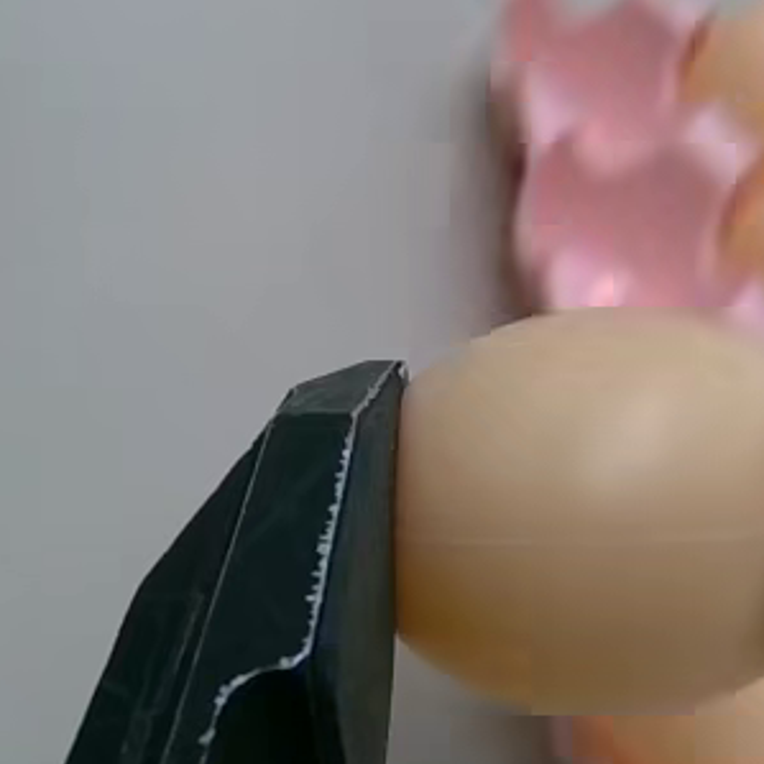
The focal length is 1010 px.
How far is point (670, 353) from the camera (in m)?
0.09
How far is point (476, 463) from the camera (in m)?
0.09
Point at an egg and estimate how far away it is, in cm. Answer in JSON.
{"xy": [601, 489], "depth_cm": 8.4}
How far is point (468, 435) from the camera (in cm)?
8.9
